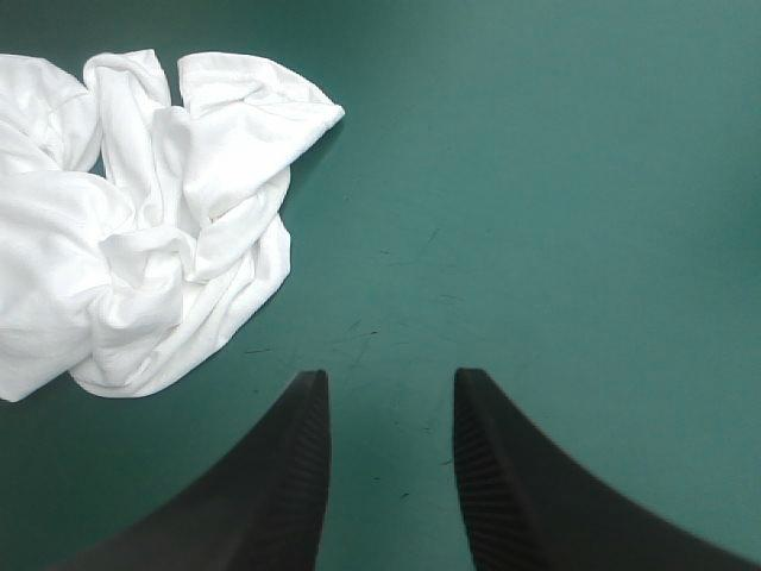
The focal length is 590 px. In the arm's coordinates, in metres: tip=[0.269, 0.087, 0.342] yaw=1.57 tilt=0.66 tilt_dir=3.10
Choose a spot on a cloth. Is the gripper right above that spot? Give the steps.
Cloth: at (136, 268)
Going straight down, the gripper lands at: (364, 428)
Offset right in the picture ≈ -0.139 m
Offset up in the picture ≈ 0.089 m
Picture right, in the arm's axes = (cos(yaw), sin(yaw)) = (cos(1.57), sin(1.57)) = (0.001, 1.000)
Picture up, in the arm's axes = (-sin(yaw), cos(yaw)) = (-1.000, 0.001)
Move = offset right · picture right + offset up · picture up = -0.139 · (0.001, 1.000) + 0.089 · (-1.000, 0.001) = (-0.089, -0.139) m
Goal = tip + move = (0.269, 0.087) + (-0.089, -0.139) = (0.180, -0.052) m
Distance to move = √((-0.089)² + (-0.139)²) = 0.165 m
Lined up (within 0.02 m)? 0.165 ≥ 0.02, so no
